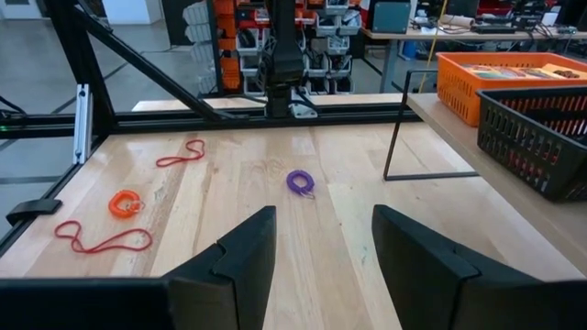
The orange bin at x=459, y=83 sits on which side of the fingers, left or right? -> right
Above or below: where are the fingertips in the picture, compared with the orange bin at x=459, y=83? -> below
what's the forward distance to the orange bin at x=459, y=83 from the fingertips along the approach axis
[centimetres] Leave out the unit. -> 25
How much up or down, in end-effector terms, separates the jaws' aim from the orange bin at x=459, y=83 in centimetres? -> 3 up
